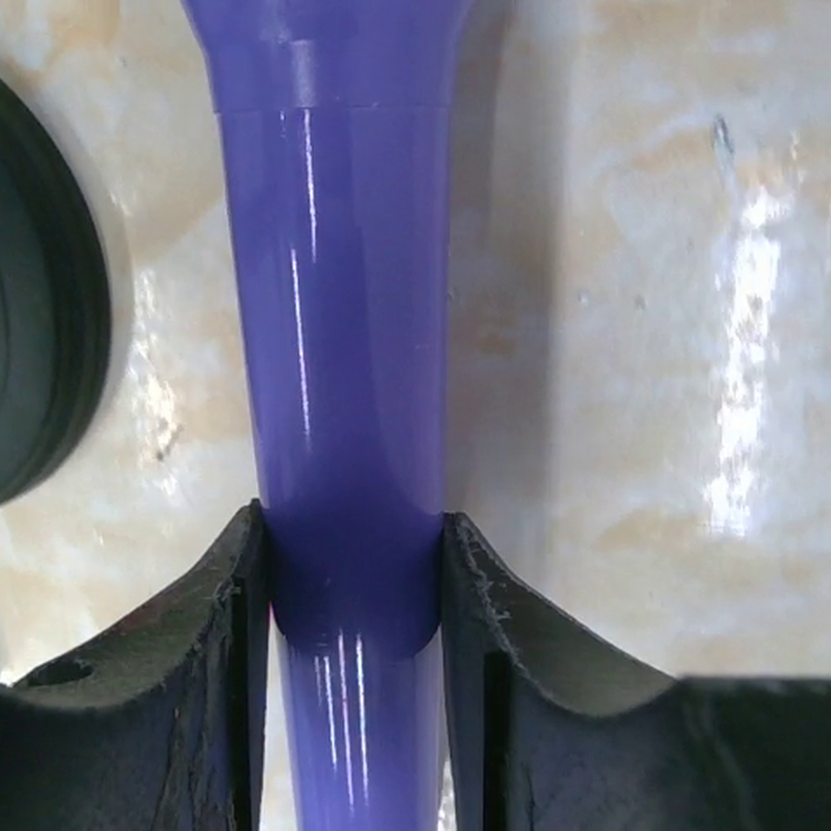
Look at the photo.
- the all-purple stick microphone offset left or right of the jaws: left by 0.1in
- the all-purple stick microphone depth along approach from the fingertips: 0.7in
